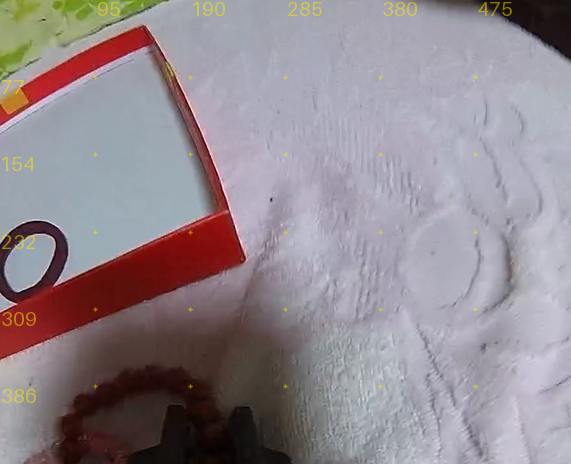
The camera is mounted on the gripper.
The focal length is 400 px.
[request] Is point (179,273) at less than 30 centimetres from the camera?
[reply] Yes
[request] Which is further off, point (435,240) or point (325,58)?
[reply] Point (325,58)
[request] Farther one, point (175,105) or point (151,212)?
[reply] Point (175,105)
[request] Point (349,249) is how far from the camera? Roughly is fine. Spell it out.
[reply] Sixteen centimetres
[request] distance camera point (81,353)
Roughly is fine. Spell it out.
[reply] Fourteen centimetres
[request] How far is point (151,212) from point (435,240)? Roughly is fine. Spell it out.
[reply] Thirteen centimetres
